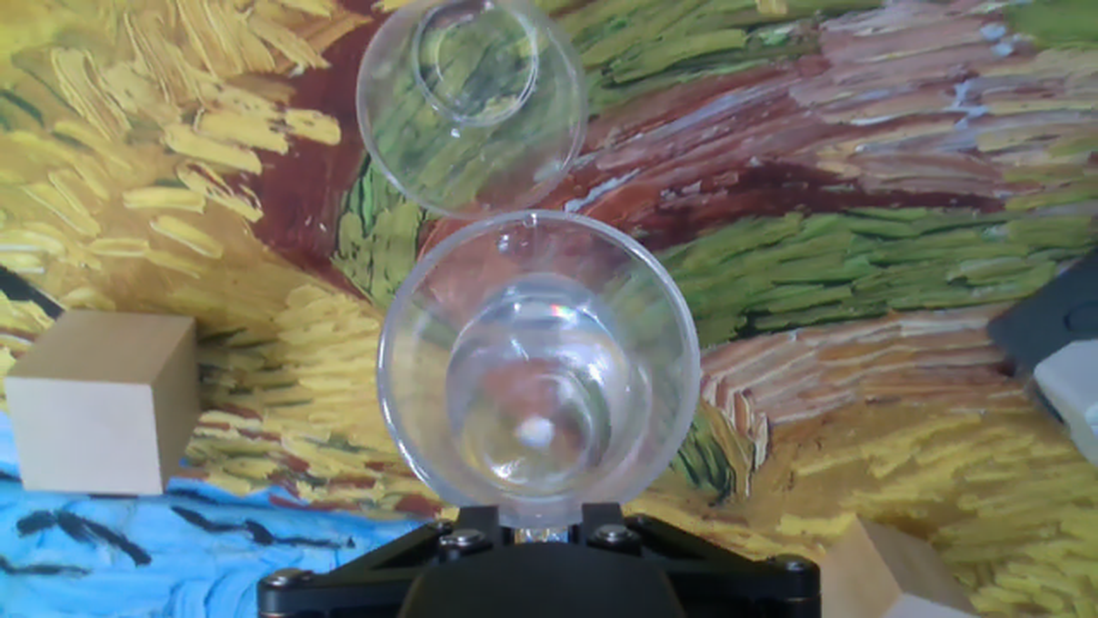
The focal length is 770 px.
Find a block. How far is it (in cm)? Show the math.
Pixel: (100, 387)
Edge pixels: (102, 313), (102, 493)
Apparent span = 493 - 313 = 180 px
Actual span: about 8.2 cm
Distance from the camera = focal length * actual span / apparent span = 770 * 8.2 / 180 = 35.1 cm
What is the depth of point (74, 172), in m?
0.34
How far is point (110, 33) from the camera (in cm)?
31.8
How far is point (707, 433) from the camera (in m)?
0.44
